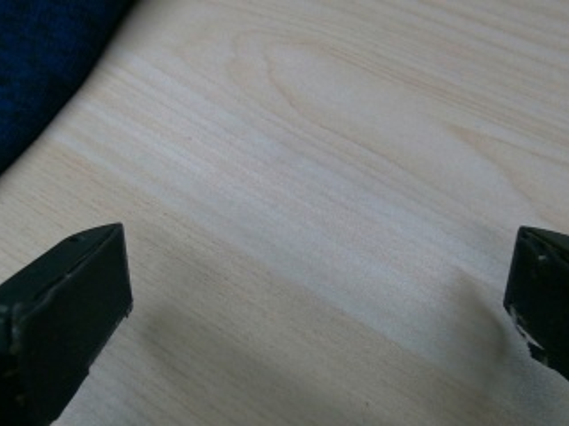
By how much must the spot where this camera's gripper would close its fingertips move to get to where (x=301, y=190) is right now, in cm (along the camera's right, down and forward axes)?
(-0.3, -1.3, 0.7)

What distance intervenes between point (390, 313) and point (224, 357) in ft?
0.149

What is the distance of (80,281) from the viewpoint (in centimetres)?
6.6

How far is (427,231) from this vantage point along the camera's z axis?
113 mm

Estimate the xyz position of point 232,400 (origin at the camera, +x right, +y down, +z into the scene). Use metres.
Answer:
(-0.013, 0.047, 0.097)

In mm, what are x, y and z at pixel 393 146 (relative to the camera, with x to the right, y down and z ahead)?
(35, -22, 125)

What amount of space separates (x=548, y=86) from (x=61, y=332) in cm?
15.8

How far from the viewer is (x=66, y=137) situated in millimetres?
130

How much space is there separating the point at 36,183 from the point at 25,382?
0.088 meters

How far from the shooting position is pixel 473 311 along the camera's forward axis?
104 millimetres

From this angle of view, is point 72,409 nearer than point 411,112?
Yes

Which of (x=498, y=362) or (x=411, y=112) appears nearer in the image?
(x=498, y=362)

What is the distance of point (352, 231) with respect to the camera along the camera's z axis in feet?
0.372

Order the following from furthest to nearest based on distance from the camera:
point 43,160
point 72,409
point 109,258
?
1. point 43,160
2. point 72,409
3. point 109,258

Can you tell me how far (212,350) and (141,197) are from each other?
0.052 metres

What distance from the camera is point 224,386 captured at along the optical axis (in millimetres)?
98

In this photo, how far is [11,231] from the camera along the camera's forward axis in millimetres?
117

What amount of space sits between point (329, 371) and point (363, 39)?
116mm

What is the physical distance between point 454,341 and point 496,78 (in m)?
0.092

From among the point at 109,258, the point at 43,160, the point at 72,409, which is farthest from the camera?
the point at 43,160

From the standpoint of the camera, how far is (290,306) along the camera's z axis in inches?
4.16

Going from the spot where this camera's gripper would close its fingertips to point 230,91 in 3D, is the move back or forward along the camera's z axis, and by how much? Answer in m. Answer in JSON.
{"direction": "forward", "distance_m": 0.023}

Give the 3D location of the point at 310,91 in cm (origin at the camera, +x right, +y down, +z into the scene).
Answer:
(0.9, -4.2, 13.5)

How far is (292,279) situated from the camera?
109mm

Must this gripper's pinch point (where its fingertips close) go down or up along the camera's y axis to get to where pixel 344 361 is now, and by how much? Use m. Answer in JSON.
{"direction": "down", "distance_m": 0.032}

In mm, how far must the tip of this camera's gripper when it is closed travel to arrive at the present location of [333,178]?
20
